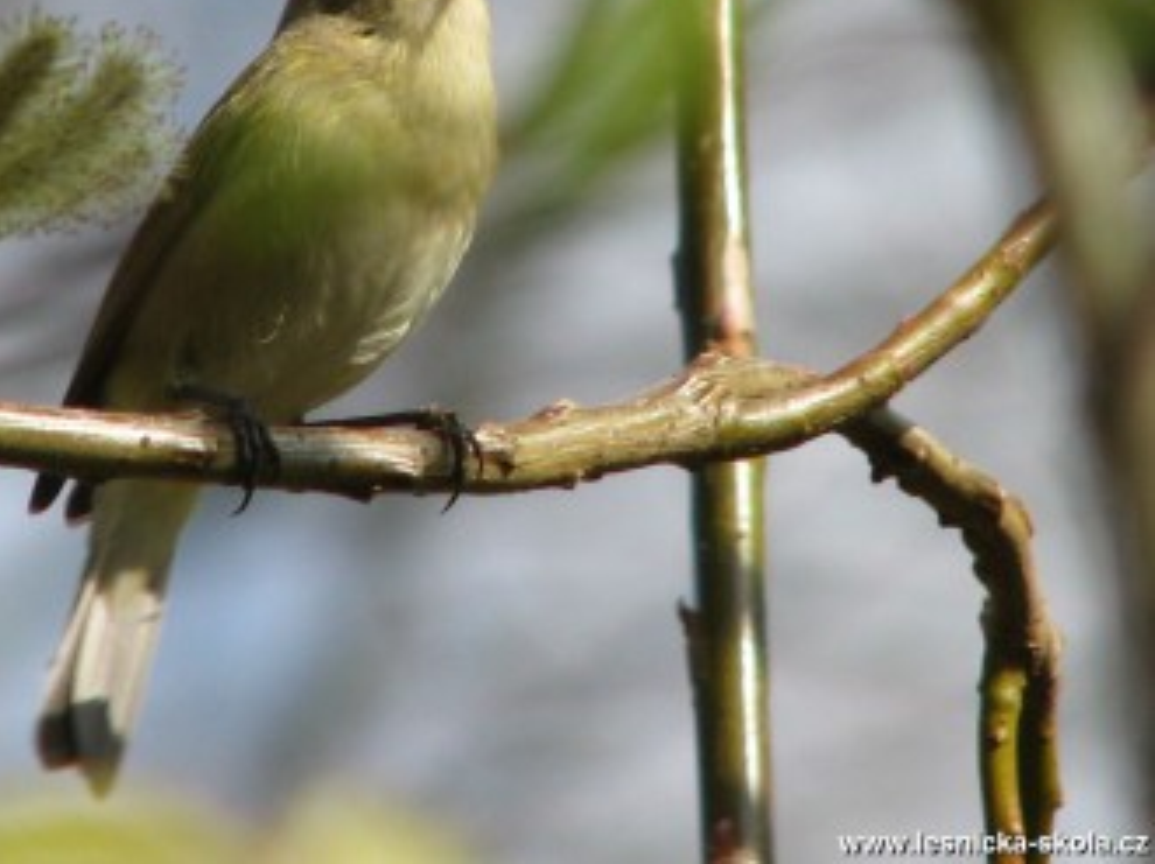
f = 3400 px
> What distance is the horizontal branch seen at (x=369, y=456) from the camera at?
a: 9 in b: 16 in
b
> Please report the distance between the lens and the thin twig seen at (x=1002, y=620).
a: 33 in b: 16 in
b
> how far away is the surface at (x=117, y=82) from the camera in this shot
a: 12 in b: 78 in c: 42 in d: 23 in
a
> Is it the surface at (x=281, y=456) or the surface at (x=1139, y=330) that's farther from the camera?
a: the surface at (x=281, y=456) b: the surface at (x=1139, y=330)
a
